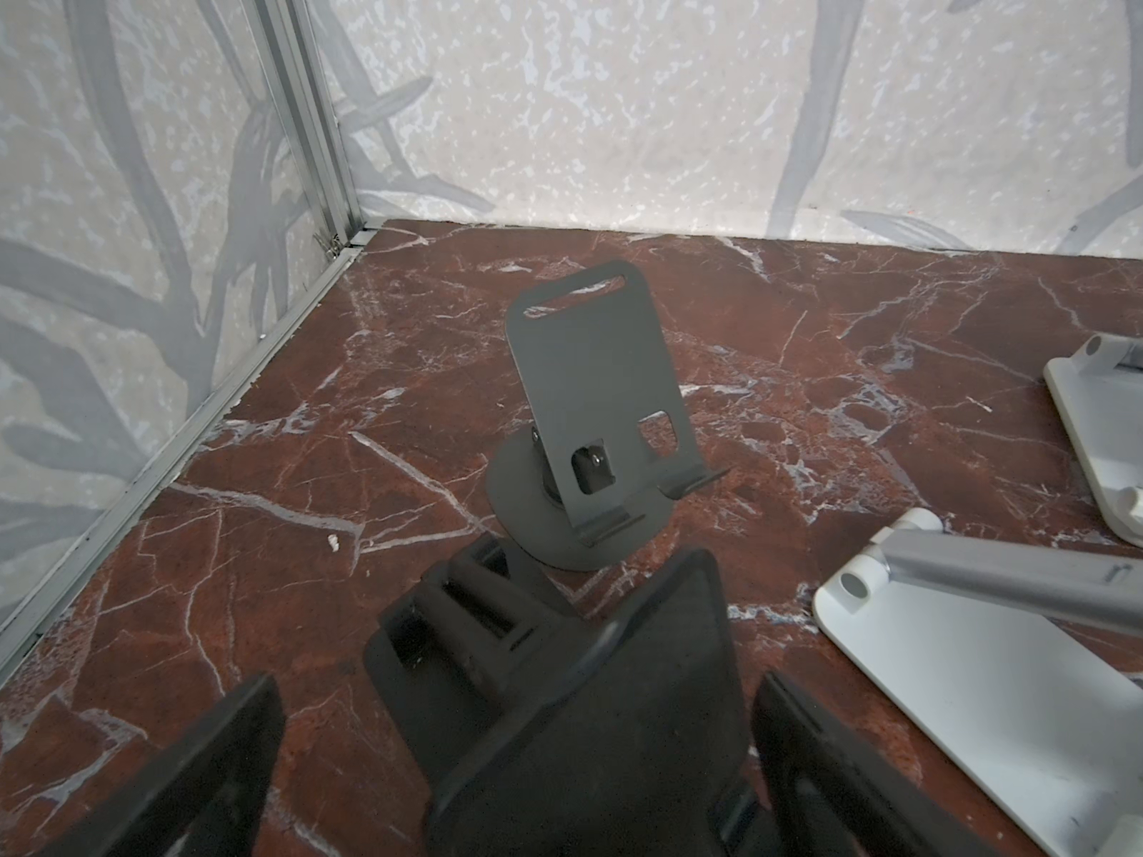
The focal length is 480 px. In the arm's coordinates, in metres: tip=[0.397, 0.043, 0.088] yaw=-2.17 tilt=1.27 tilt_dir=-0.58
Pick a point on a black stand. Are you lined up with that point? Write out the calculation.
Black stand: at (584, 486)
Going straight down, the gripper lands at: (529, 798)
Gap right in the image ≈ 0.024 m
Gap up in the image ≈ 0.079 m
Image right, in the arm's axes = (cos(yaw), sin(yaw)) = (cos(-2.17), sin(-2.17)) = (-0.564, -0.826)
Image up, in the arm's axes = (-sin(yaw), cos(yaw)) = (0.826, -0.564)
Move = gap right × image right + gap up × image up = 0.024 × (-0.564, -0.826) + 0.079 × (0.826, -0.564) = (0.052, -0.064) m
Target = tip + move = (0.397, 0.043) + (0.052, -0.064) = (0.449, -0.021) m
Length of the move = √(0.052² + (-0.064)²) = 0.082 m
Lined up (within 0.02 m)? 0.082 ≥ 0.02, so no
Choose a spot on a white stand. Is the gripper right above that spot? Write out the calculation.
White stand: at (1089, 763)
Going straight down, the gripper lands at: (529, 798)
Gap right in the image ≈ 0.163 m
Gap up in the image ≈ 0.003 m
Image right, in the arm's axes = (cos(yaw), sin(yaw)) = (cos(-2.17), sin(-2.17)) = (-0.564, -0.826)
Image up, in the arm's axes = (-sin(yaw), cos(yaw)) = (0.826, -0.564)
Move = gap right × image right + gap up × image up = 0.163 × (-0.564, -0.826) + 0.003 × (0.826, -0.564) = (-0.089, -0.136) m
Target = tip + move = (0.397, 0.043) + (-0.089, -0.136) = (0.308, -0.093) m
Length of the move = √((-0.089)² + (-0.136)²) = 0.163 m
Lined up (within 0.02 m)? 0.163 ≥ 0.02, so no
